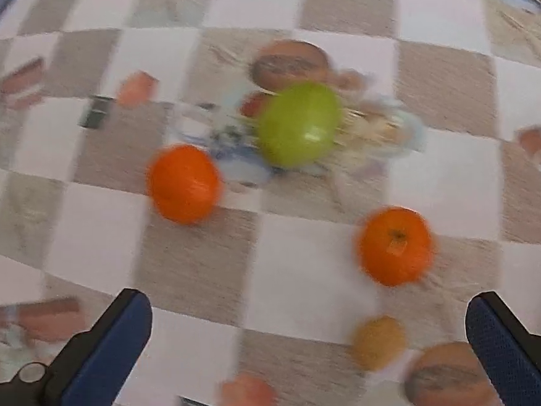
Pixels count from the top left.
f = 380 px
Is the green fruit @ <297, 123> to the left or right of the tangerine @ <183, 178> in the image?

Right.

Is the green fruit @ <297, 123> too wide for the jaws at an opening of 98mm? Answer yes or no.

No.

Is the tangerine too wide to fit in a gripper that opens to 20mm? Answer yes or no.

Yes.

